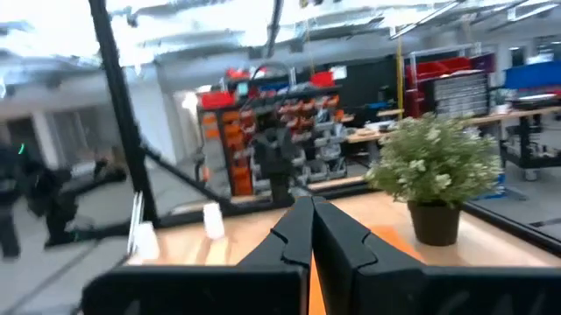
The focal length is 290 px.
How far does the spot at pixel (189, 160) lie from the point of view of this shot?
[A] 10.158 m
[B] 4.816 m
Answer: [B]
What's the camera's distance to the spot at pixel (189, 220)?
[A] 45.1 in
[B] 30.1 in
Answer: [B]
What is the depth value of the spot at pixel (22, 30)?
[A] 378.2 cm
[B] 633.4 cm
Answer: [A]
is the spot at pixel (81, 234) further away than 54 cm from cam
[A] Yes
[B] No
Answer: [A]
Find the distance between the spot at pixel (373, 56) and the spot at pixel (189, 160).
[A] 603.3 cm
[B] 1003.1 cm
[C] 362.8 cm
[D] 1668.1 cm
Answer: [C]
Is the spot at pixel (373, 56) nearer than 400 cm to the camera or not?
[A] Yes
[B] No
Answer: [B]
